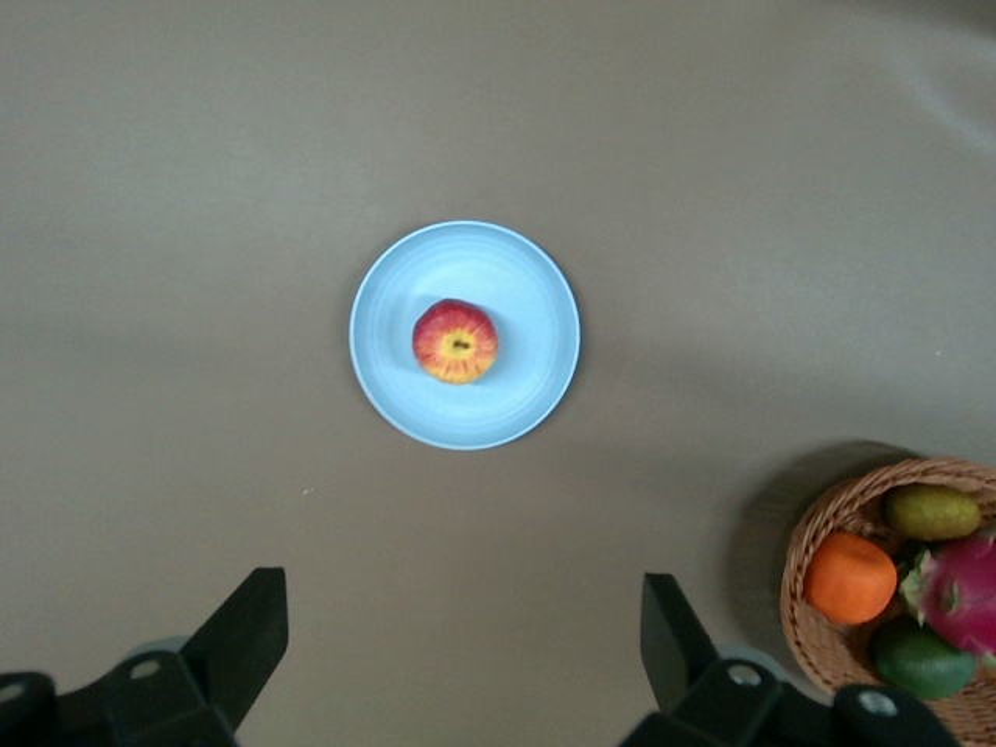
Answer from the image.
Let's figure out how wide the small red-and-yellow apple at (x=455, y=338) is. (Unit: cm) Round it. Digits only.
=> 7
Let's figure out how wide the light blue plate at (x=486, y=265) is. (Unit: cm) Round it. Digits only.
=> 20
